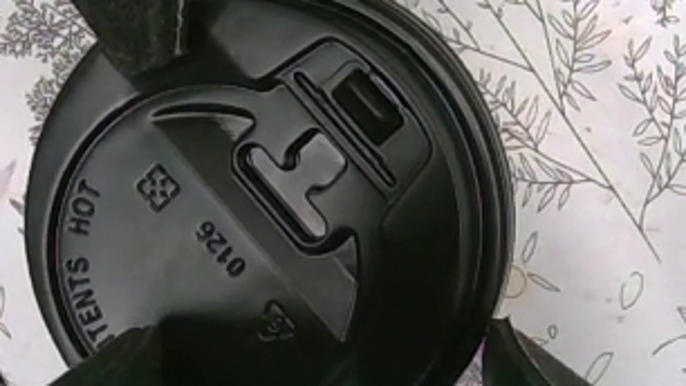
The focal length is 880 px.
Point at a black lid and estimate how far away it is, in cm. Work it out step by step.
Position in the image: (288, 200)
Edge pixels: (71, 361), (476, 91)
Size in pixels = √((476 − 71)² + (361 − 91)²) = 487 px
True size ≈ 8.5 cm
Depth = focal length × true size ÷ size in pixels = 880 × 8.5 ÷ 487 = 15.4 cm
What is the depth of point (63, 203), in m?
0.156
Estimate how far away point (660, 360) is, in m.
0.247
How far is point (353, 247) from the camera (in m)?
0.146
